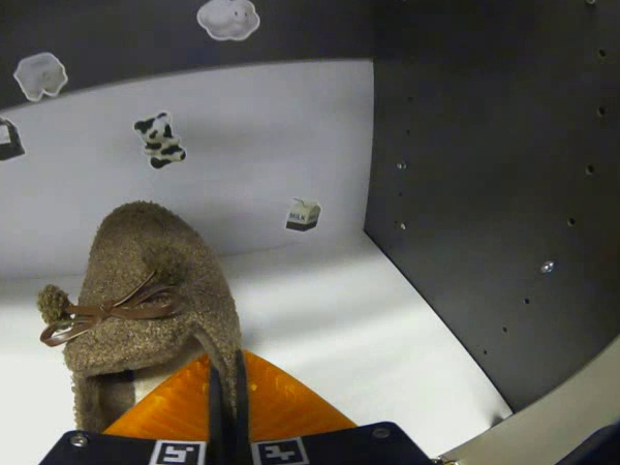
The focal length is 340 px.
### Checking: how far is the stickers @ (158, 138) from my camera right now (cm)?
Approx. 24.8 cm

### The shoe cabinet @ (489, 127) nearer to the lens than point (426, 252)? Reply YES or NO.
YES

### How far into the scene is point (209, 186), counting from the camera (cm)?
Approx. 29.2 cm

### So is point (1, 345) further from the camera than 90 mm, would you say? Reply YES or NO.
YES

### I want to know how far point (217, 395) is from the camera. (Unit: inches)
Approx. 4.0 in

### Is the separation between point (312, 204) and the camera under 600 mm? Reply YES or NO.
YES

